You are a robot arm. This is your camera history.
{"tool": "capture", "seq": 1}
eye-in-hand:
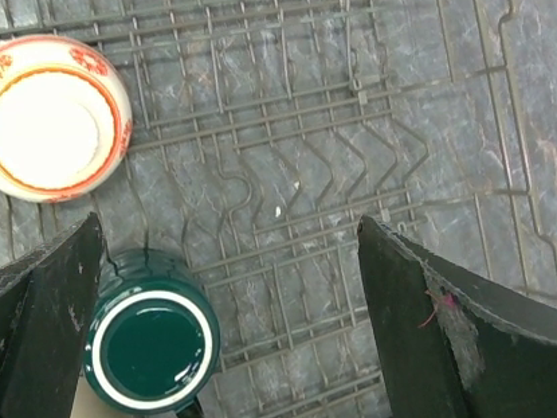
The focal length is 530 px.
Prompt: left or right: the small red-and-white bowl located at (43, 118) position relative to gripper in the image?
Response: Left.

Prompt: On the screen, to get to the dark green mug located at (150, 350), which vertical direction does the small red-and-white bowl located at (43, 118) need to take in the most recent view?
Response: Down.

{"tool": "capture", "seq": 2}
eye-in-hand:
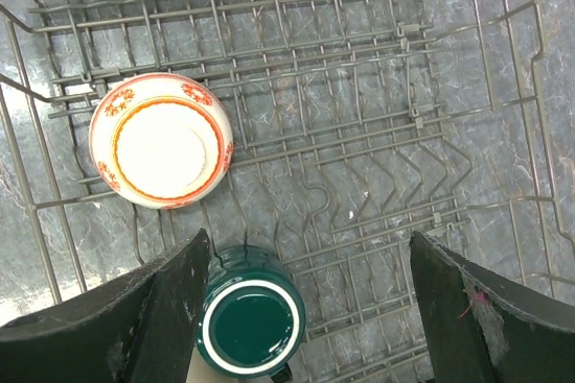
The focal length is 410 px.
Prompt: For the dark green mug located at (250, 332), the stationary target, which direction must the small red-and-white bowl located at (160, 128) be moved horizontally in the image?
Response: Right.

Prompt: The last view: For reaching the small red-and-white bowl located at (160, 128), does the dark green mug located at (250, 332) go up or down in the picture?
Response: Up.

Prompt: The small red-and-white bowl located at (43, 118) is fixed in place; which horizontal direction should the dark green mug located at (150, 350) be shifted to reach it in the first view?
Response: Left.

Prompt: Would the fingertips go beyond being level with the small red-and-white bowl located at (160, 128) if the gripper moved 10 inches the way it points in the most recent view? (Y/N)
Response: Y.

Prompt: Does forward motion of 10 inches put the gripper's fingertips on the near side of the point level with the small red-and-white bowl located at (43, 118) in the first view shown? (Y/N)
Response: N.

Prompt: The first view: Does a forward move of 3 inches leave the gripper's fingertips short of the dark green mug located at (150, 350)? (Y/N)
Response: N.

